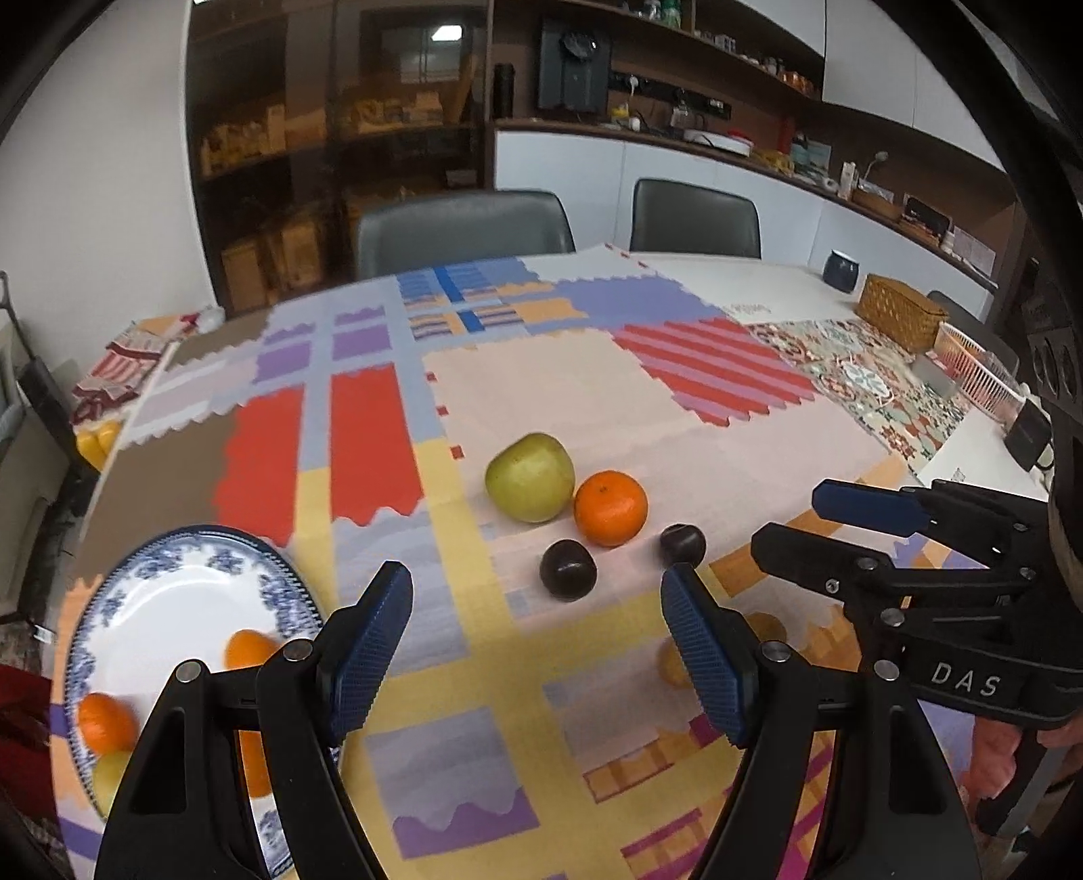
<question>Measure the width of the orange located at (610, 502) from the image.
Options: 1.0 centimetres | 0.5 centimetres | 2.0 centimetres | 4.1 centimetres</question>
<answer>4.1 centimetres</answer>
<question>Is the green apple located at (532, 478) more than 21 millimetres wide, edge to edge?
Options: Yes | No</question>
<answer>Yes</answer>
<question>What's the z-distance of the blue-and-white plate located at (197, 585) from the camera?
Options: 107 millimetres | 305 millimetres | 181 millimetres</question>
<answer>181 millimetres</answer>
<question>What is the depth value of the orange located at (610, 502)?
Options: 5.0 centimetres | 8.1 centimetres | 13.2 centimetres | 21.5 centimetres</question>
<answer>21.5 centimetres</answer>
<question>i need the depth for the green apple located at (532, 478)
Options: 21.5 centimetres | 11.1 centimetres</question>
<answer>21.5 centimetres</answer>
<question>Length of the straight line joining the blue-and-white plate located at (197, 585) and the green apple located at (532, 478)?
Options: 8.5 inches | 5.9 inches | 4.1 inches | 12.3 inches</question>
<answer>8.5 inches</answer>
